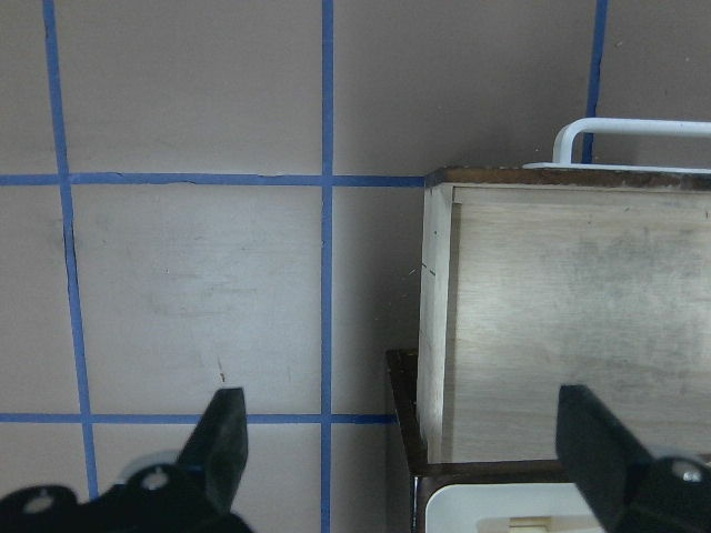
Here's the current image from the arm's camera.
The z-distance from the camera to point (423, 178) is 478 mm.
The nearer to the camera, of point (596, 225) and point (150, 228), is point (596, 225).
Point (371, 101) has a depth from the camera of 465 mm.
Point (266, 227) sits 483 mm from the camera.
